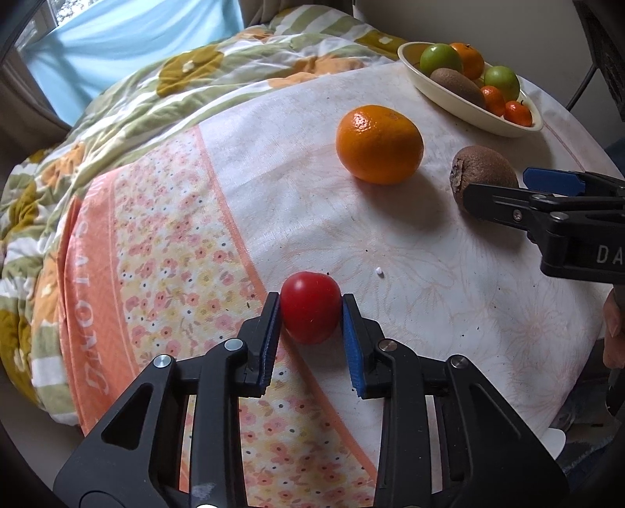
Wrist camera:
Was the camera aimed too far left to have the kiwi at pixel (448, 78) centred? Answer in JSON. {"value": "yes"}
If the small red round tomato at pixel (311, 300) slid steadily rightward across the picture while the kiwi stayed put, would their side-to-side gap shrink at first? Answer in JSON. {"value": "yes"}
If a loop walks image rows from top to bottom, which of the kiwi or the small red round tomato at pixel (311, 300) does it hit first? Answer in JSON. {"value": "the kiwi"}
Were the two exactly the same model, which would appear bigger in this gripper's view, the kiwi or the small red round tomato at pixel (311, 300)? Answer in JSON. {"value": "the small red round tomato"}
